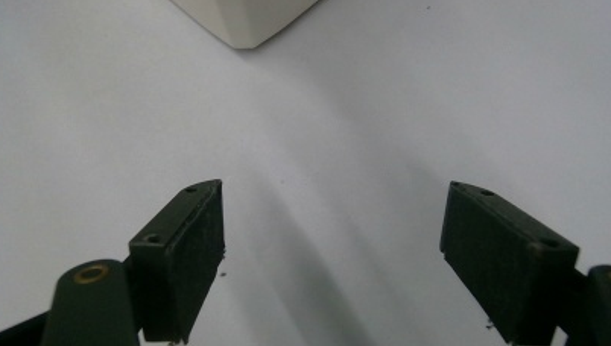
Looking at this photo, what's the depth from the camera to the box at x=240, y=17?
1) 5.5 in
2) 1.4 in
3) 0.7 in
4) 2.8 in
1) 5.5 in
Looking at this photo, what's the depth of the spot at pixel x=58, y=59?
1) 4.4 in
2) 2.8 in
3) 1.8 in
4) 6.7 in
4) 6.7 in
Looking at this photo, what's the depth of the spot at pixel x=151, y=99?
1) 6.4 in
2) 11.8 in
1) 6.4 in
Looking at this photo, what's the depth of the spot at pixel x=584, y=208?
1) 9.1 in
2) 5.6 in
2) 5.6 in
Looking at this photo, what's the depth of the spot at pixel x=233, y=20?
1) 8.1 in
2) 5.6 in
2) 5.6 in
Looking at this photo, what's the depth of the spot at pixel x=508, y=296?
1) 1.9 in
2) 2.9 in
2) 2.9 in
